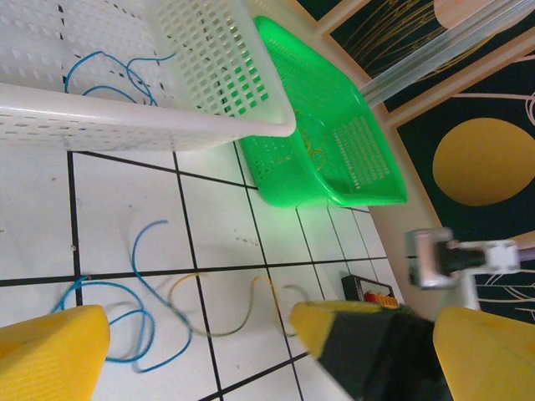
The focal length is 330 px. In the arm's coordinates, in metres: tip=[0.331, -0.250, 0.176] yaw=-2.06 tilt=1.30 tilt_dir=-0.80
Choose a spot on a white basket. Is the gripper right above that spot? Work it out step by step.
White basket: at (150, 125)
Where the gripper would land: (41, 395)
Error right in the picture ≈ -0.030 m (as if seen from straight overhead; perspective puts the point's pixel right of the landing spot)
Error up in the picture ≈ 0.116 m
Picture right, in the arm's axes = (cos(yaw), sin(yaw)) = (cos(-2.06), sin(-2.06)) = (-0.470, -0.883)
Picture up, in the arm's axes = (-sin(yaw), cos(yaw)) = (0.883, -0.470)
Move = error right × picture right + error up × picture up = -0.030 × (-0.470, -0.883) + 0.116 × (0.883, -0.470) = (0.117, -0.028) m
New position = tip + move = (0.331, -0.250) + (0.117, -0.028) = (0.448, -0.278) m
Length of the move = √(0.117² + (-0.028)²) = 0.120 m
Lined up (within 0.02 m)? 0.120 ≥ 0.02, so no
